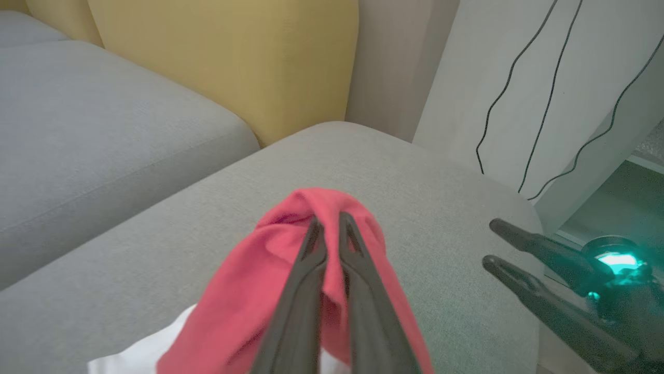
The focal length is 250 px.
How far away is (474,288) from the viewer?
316 mm

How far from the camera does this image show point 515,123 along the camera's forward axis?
69.5 centimetres

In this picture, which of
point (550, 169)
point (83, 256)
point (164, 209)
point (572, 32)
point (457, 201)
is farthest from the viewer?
point (550, 169)

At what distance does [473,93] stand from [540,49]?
0.174 meters

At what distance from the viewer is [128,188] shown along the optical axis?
1.491 ft

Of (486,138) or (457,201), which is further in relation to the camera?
(486,138)

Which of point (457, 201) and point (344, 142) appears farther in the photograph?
point (344, 142)

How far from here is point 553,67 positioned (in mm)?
590

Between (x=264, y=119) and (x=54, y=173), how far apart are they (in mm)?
425

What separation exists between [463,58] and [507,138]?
0.860ft

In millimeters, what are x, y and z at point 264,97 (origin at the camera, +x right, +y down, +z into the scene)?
(-167, -252, 632)

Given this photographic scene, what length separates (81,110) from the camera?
0.544m

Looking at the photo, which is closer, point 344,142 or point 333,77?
point 344,142

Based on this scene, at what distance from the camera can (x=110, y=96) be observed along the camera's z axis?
0.612 metres

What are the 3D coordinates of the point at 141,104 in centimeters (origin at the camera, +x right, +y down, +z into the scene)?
(-46.6, -23.0, 60.7)

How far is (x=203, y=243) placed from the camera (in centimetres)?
30.3

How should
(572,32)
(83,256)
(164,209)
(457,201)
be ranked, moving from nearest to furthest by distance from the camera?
(83,256) → (164,209) → (457,201) → (572,32)

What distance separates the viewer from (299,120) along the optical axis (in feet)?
2.241

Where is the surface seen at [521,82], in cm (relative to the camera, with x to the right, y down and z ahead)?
(49.3, -30.2, 64.3)

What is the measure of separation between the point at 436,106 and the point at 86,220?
0.910 metres

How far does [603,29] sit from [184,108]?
3.206 ft

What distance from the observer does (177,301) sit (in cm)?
24.7

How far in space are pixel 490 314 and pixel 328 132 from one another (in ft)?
1.494
